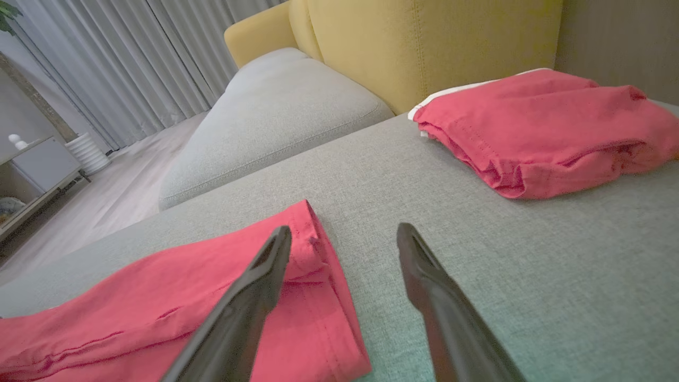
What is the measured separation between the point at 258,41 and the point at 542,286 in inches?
109.71

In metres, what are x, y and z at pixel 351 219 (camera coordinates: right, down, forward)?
(0.010, 0.006, 0.212)

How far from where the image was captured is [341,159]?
0.994 feet

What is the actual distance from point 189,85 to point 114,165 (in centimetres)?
125.7

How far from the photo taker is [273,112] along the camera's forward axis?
24.38 inches

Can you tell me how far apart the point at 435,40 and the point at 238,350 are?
518 mm

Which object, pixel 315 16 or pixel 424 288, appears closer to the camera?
pixel 424 288

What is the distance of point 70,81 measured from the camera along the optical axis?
9.107ft

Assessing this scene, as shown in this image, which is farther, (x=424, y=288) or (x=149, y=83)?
(x=149, y=83)

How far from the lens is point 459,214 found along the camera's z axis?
18.4 cm

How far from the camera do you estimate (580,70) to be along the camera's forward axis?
45.3cm

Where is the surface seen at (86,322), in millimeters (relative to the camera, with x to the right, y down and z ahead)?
(-176, 77, 175)

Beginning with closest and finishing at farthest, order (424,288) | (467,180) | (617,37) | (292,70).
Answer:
(424,288) < (467,180) < (617,37) < (292,70)

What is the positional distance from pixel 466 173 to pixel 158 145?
317.8 cm

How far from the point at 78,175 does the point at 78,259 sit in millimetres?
3227

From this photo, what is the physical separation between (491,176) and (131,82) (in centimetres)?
401.1

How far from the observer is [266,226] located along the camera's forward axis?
0.197 metres

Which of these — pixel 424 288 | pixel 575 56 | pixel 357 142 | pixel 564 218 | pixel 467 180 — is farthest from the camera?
pixel 575 56

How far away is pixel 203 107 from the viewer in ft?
10.680

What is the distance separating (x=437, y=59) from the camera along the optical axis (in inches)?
17.55

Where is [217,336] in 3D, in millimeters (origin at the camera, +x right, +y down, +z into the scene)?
(-30, 31, 65)

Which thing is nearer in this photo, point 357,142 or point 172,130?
point 357,142

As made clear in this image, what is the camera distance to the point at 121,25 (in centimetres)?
264.8
